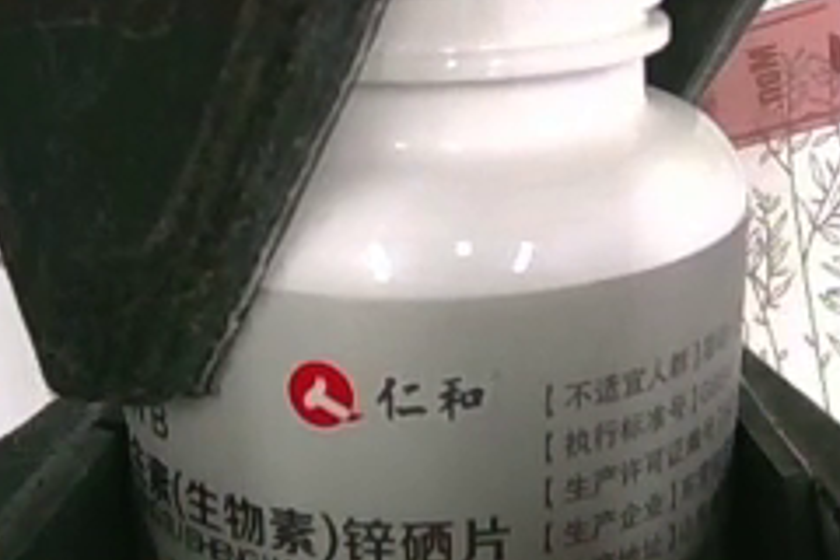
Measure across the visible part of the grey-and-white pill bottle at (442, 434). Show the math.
Physical span ~ 4.5 cm
Opposite edges: (131, 417), (728, 451)
Span in the image = sqrt((728 - 131)**2 + (451 - 417)**2) = 598 px
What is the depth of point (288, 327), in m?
0.09
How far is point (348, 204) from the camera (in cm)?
9.0
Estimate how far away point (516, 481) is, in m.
0.09
